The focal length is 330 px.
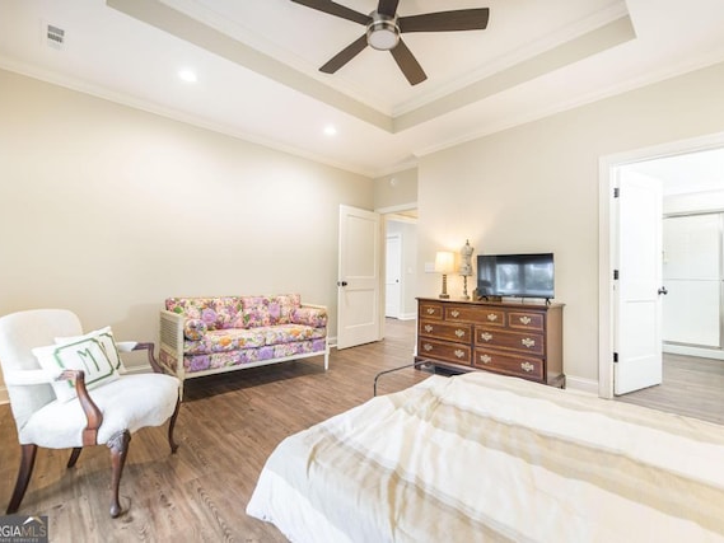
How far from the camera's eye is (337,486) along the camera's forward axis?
880 millimetres

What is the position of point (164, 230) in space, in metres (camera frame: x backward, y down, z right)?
(-3.57, -0.43, -2.08)

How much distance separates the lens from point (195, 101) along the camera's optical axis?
339cm

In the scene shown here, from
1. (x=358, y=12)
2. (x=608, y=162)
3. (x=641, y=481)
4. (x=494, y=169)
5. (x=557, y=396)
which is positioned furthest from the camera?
(x=494, y=169)

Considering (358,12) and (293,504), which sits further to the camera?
(358,12)

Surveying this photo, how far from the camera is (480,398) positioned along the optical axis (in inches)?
55.7

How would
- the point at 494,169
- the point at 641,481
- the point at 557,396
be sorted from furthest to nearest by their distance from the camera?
the point at 494,169, the point at 557,396, the point at 641,481

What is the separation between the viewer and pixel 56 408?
1.64 meters

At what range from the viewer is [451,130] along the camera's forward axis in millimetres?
3822

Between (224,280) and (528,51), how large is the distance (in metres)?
3.87

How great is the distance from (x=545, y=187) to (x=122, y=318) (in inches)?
174

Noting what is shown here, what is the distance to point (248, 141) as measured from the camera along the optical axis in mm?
4168

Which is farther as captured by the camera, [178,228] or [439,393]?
[178,228]

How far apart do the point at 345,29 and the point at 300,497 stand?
3104 mm

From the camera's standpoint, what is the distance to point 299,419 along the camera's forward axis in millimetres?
2551

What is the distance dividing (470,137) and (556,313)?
223 centimetres

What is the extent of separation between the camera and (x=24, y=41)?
2.63 m

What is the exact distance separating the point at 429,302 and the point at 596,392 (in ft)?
5.68

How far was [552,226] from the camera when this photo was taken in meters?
3.20

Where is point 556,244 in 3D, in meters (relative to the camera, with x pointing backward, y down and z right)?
(-3.17, -0.26, 1.93)

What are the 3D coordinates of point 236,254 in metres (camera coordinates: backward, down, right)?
(-4.08, -0.20, -1.53)

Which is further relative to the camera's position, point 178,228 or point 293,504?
point 178,228

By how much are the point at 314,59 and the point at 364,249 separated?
8.98ft
